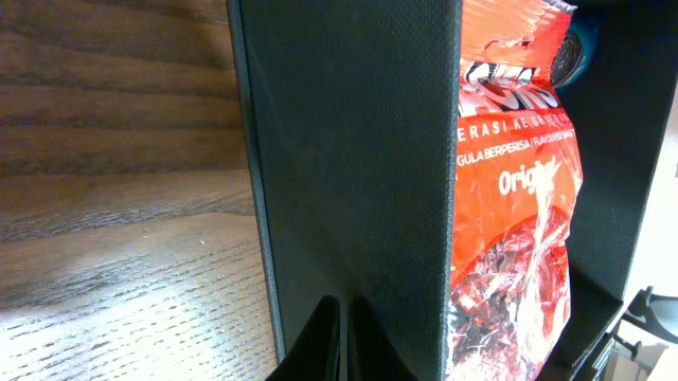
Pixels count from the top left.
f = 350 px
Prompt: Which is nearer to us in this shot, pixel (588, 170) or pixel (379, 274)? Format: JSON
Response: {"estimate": "pixel (379, 274)"}

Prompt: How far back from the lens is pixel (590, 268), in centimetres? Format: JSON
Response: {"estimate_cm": 22.3}

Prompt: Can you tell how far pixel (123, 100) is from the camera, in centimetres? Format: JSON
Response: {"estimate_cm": 9.3}

